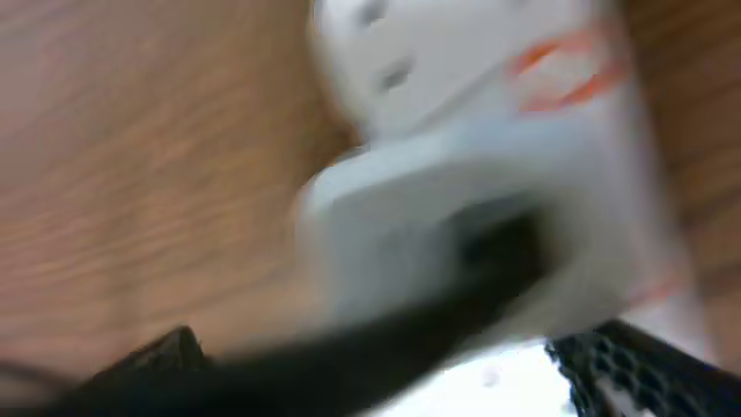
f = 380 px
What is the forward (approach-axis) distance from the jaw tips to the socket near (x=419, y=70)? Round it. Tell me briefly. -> The axial distance from the jaws to the socket near (x=419, y=70) is 4 centimeters.
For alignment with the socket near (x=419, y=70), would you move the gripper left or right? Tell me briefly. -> Relative to the gripper, the socket near (x=419, y=70) is on the right.
